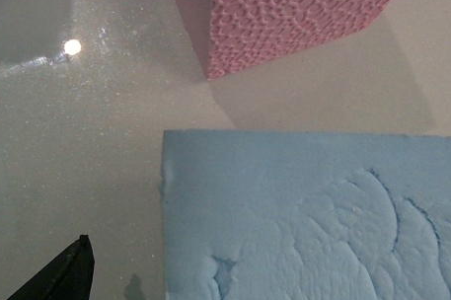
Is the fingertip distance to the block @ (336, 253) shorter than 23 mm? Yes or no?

No

